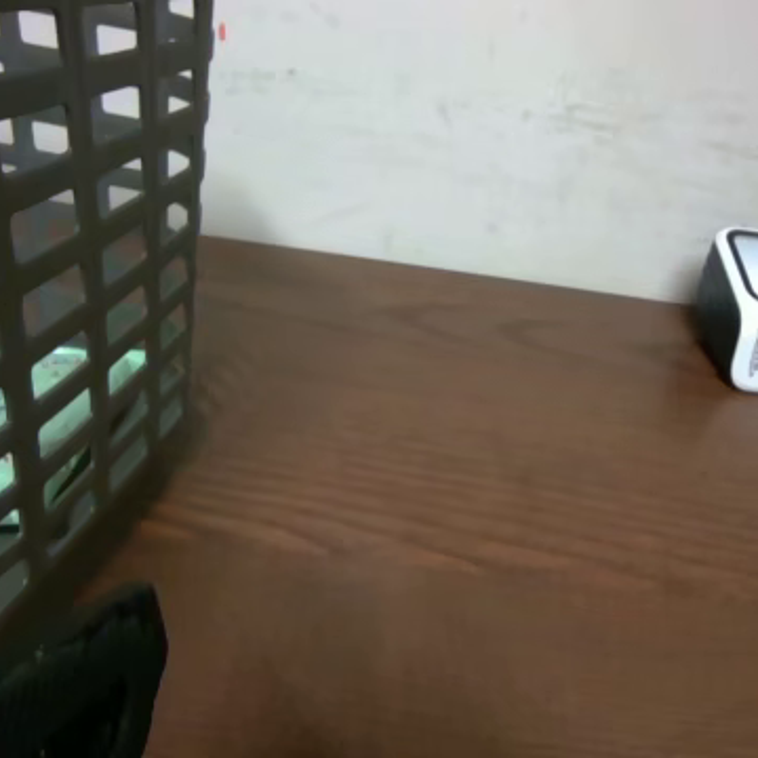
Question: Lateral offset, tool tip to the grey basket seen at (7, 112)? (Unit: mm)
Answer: 100 mm left

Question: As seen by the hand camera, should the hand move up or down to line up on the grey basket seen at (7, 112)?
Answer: up

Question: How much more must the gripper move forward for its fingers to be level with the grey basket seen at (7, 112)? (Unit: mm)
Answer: approx. 83 mm

